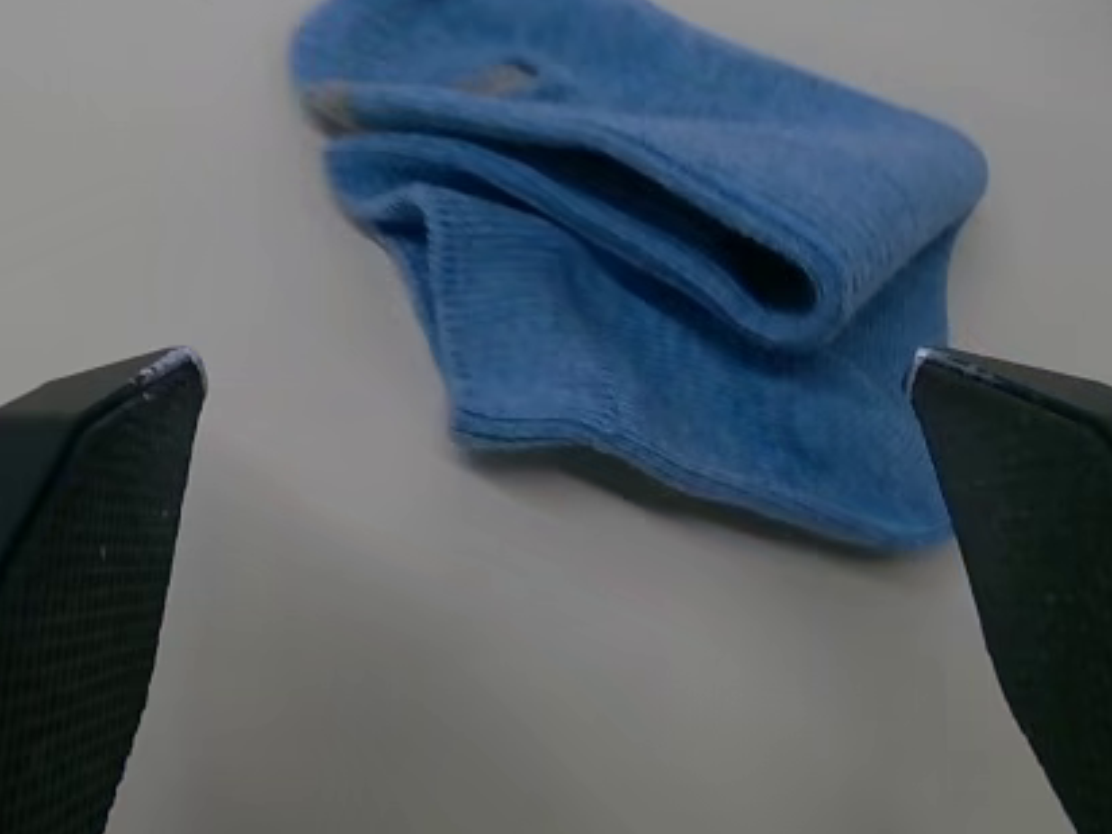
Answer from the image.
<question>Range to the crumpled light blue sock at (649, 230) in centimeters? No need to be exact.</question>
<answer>16 centimetres</answer>
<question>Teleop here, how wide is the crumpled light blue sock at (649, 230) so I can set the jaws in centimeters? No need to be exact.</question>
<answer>10 centimetres</answer>
